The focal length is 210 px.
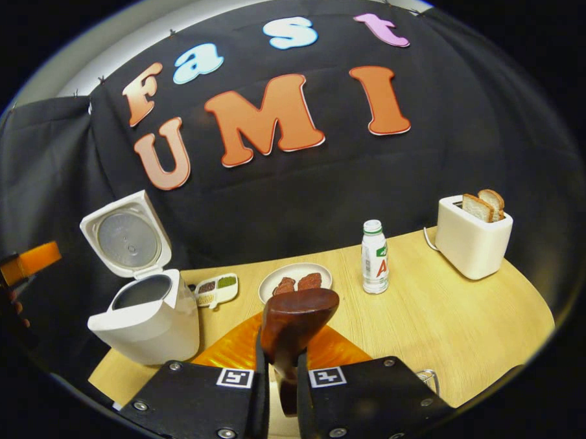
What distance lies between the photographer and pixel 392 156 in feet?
2.024

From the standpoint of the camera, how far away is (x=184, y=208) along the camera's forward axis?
80.0 cm

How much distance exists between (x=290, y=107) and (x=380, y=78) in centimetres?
35.0

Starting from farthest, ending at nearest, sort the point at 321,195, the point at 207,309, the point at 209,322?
the point at 321,195, the point at 207,309, the point at 209,322

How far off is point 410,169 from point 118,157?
1318 mm

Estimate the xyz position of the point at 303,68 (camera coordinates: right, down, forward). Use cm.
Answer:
(4.9, -57.9, 52.5)

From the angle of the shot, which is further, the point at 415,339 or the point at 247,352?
the point at 415,339

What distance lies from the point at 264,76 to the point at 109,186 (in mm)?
1002

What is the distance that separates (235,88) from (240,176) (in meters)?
0.376

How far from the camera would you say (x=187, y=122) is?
64.1 cm

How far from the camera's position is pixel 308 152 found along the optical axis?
65.0 centimetres

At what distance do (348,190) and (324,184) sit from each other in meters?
0.085

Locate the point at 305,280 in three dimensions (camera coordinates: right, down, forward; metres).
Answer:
(0.037, 0.191, 0.557)

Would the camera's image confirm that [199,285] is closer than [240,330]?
No

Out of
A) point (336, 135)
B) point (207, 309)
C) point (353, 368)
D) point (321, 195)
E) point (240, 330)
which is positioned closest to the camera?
point (353, 368)

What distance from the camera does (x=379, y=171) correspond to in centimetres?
64.3

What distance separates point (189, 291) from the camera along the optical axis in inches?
19.29

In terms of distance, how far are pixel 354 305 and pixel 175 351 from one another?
0.402m

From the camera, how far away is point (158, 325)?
259mm

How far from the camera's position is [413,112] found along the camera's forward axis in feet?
1.775

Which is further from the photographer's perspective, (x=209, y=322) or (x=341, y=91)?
(x=341, y=91)

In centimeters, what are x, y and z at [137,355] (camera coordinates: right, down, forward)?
(-30.1, 30.7, 23.3)

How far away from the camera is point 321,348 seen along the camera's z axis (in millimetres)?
91
